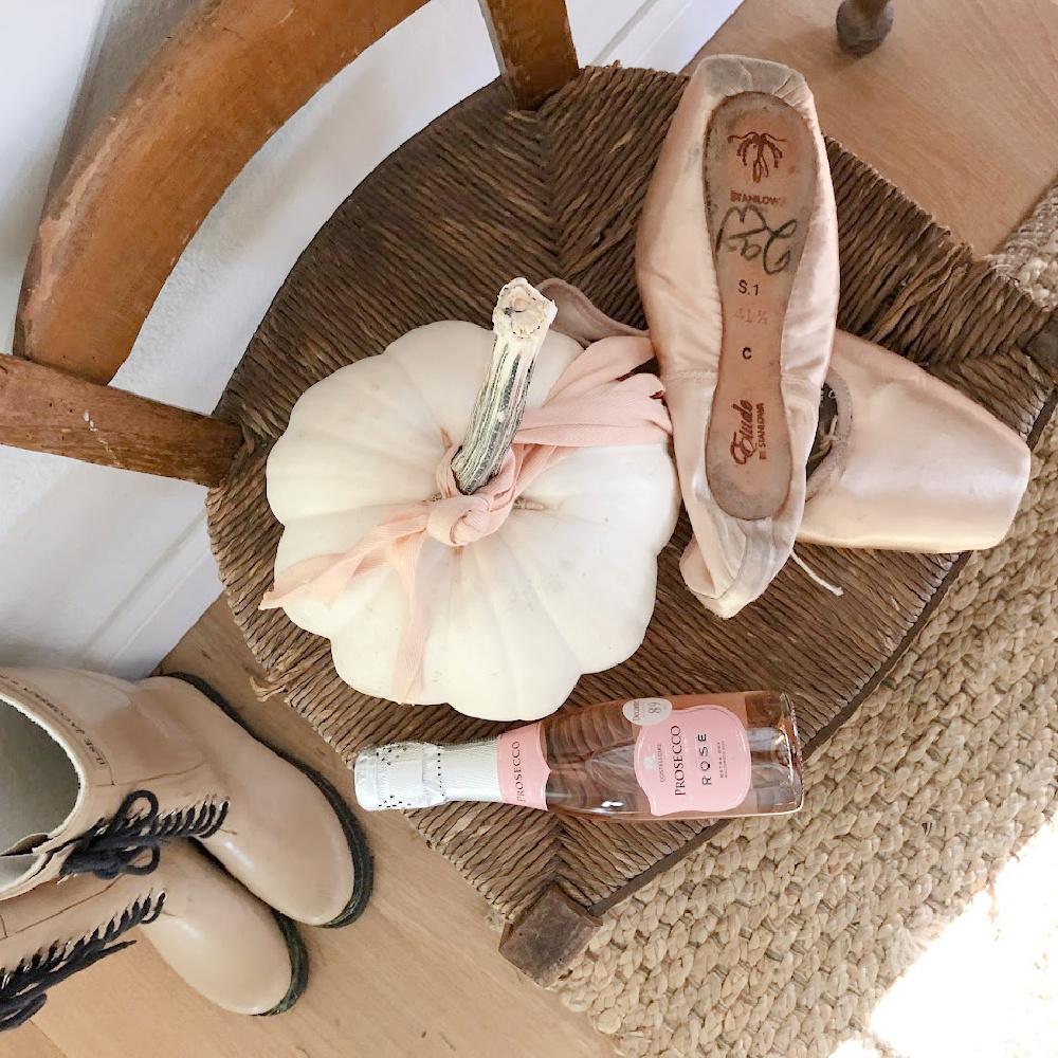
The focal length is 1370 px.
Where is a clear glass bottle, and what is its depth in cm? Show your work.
Position in the image: (613, 761)
Opposite edges: (356, 777), (800, 751)
Size in pixels = sqrt((800 - 356)**2 + (777 - 751)**2) = 445 px
Physical size ~ 20.0 cm
Depth = focal length * physical size / size in pixels = 1370 * 20.0 / 445 = 61.6 cm
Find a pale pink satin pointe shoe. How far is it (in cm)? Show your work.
Position in the image: (742, 313)
Opposite edges: (733, 614), (742, 59)
Size in pixels = sqrt((742 - 733)**2 + (614 - 59)**2) = 555 px
Physical size ~ 24.7 cm
Depth = focal length * physical size / size in pixels = 1370 * 24.7 / 555 = 61.0 cm
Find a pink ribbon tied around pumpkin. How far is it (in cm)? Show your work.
Position in the image: (479, 514)
Opposite edges: (260, 606), (651, 356)
Size in pixels = sqrt((651 - 260)**2 + (606 - 356)**2) = 464 px
Physical size ~ 19.1 cm
Depth = focal length * physical size / size in pixels = 1370 * 19.1 / 464 = 56.4 cm
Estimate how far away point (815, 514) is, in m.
0.622
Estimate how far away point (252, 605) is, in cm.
66.0
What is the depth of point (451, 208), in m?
0.652
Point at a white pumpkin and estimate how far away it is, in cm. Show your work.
Position in the image: (493, 579)
Opposite edges: (293, 411), (633, 652)
Size in pixels = sqrt((633 - 293)**2 + (652 - 411)**2) = 417 px
Physical size ~ 17.7 cm
Depth = focal length * physical size / size in pixels = 1370 * 17.7 / 417 = 58.2 cm
